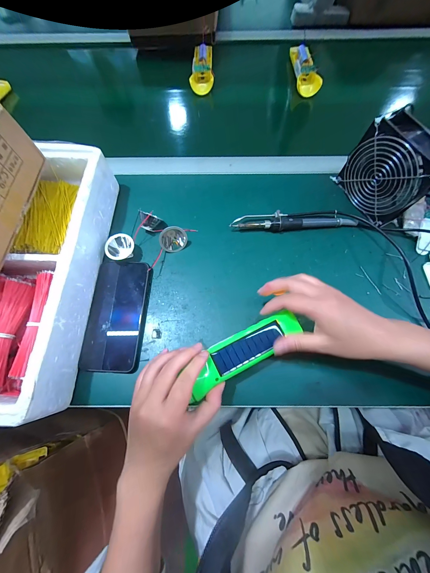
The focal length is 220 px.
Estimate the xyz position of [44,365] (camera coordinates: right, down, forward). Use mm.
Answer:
(-192, 89, 250)

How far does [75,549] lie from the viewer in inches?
14.14

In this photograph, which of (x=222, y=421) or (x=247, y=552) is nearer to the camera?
(x=247, y=552)

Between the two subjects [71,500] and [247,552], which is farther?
[71,500]

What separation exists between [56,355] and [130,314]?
0.10 m

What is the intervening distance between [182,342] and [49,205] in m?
0.30

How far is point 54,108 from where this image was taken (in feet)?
3.16

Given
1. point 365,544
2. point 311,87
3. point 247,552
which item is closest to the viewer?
point 365,544

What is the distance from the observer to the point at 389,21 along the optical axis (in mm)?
570

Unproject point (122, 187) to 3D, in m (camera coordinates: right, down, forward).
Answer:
(-0.173, -0.186, 0.417)

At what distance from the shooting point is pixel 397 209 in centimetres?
34.2

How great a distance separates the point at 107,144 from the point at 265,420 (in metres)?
1.46

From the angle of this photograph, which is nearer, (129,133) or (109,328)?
(109,328)

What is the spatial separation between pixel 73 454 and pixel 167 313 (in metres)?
0.33

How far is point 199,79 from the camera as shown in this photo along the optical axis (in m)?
0.52

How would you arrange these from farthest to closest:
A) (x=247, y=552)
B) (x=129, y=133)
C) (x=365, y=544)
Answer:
(x=129, y=133) > (x=247, y=552) > (x=365, y=544)

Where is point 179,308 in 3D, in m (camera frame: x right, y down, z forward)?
(-0.056, 0.034, 0.346)

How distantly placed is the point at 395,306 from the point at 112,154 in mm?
1446

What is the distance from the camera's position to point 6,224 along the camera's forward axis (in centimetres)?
28.5

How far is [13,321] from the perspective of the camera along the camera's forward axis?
0.946 feet

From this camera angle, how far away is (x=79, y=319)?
313 millimetres

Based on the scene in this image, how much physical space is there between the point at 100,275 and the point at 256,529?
0.37 meters

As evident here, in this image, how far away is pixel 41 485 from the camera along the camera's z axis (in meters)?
0.32
